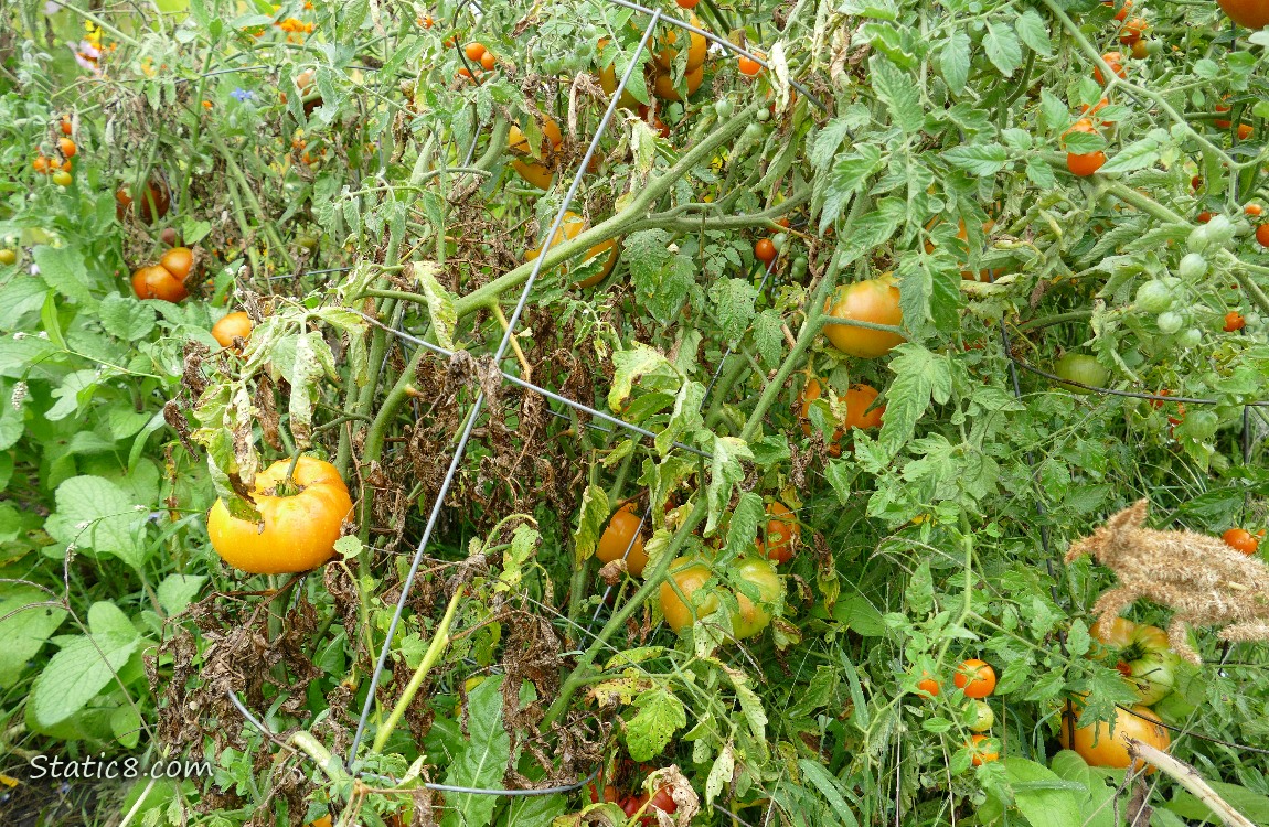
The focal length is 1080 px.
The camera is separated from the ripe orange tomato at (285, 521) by 29.9 inches.
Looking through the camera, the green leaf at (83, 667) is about 37.4 inches away.
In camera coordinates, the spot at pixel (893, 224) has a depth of 26.2 inches.
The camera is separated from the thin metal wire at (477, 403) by 27.3 inches.
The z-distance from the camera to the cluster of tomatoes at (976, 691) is 29.8 inches.
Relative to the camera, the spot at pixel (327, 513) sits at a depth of 30.6 inches.
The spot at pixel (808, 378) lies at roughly 32.7 inches from the camera.
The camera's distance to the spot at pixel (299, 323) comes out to 27.2 inches.
